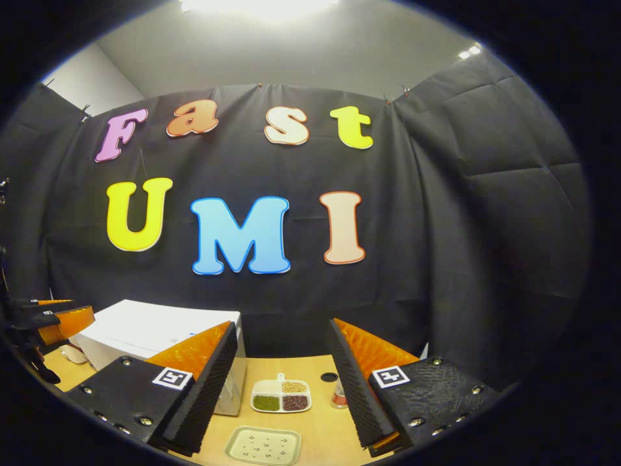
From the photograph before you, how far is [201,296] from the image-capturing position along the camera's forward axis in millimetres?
808

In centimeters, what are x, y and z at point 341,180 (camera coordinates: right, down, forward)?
(16.1, -29.6, 100.6)

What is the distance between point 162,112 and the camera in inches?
29.61

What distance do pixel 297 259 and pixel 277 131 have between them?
2.400 feet

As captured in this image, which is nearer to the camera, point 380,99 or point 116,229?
point 116,229

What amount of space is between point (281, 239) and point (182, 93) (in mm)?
1158

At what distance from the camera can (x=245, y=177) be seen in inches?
34.57

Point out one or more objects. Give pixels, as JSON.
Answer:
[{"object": "worktop", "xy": [319, 433]}, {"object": "divided food tray", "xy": [281, 395]}]

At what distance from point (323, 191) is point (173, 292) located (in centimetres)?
87.8

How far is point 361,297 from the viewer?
973 mm

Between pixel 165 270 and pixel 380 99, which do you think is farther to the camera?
pixel 380 99

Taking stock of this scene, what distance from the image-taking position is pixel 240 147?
2.882 feet

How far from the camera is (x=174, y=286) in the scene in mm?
764

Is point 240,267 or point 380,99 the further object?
point 380,99

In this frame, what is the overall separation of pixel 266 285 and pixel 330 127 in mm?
988

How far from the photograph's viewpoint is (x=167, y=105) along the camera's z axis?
0.758m

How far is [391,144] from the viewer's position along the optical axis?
3.585 feet

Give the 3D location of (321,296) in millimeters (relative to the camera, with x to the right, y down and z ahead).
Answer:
(58, 326, 921)
